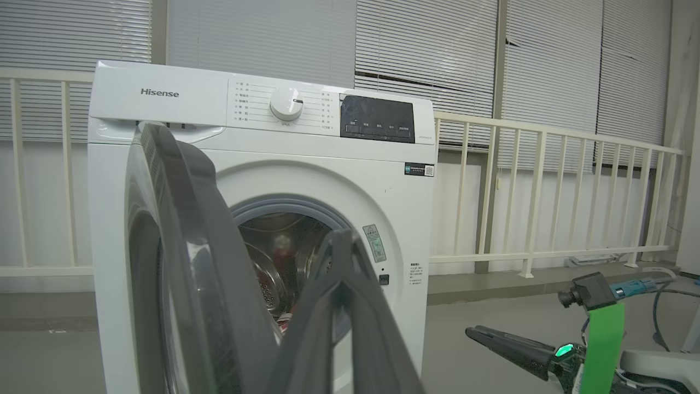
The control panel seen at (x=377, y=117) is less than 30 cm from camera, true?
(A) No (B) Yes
A
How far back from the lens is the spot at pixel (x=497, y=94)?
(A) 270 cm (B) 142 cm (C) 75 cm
B
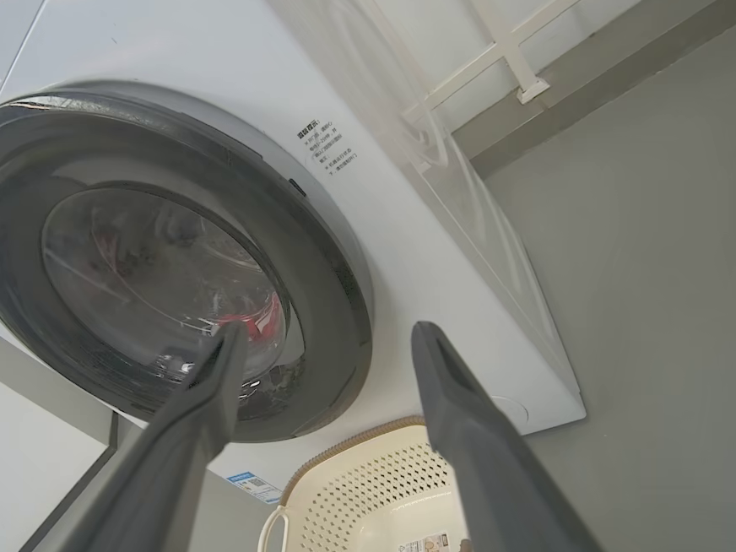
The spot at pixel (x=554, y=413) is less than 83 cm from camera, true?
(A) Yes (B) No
A
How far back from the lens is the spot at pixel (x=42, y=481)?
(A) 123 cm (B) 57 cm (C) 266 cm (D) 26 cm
A
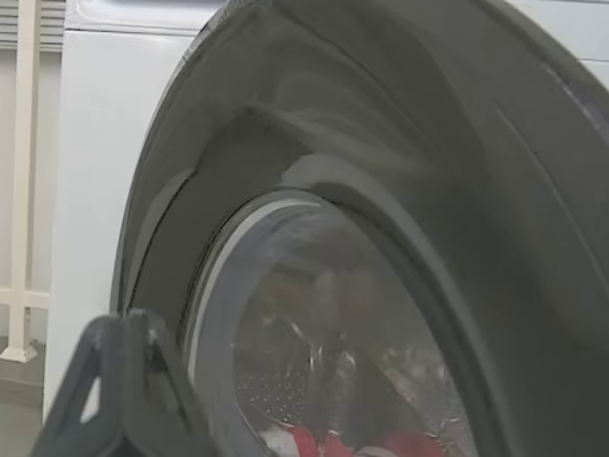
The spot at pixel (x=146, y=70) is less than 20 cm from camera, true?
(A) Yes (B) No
B
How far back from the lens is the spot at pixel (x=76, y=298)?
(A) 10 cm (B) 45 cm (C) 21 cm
B
